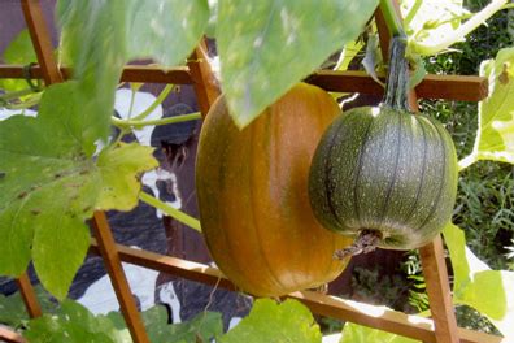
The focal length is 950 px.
Of the green pumpkin located at (384, 172) and the wooden slat located at (336, 307), the one with the larger depth is the wooden slat.
The distance from the camera to the point at (317, 14) is 628 mm.
The distance of the green pumpkin located at (384, 172) from the wooden slat located at (336, 307) is about 284 mm.
From where the picture was taken, the vertical wooden post located at (121, 286) is about 1342 mm away.
Of the green leaf located at (509, 302) and the orange pumpkin located at (266, 195), the more remote from the camera is the green leaf.
The point at (117, 37) is at a depth of 621 mm.
Seen from the camera, the point at (24, 233) lies at a depth of 1177 mm.
The depth of the point at (7, 235) is 1167 mm.
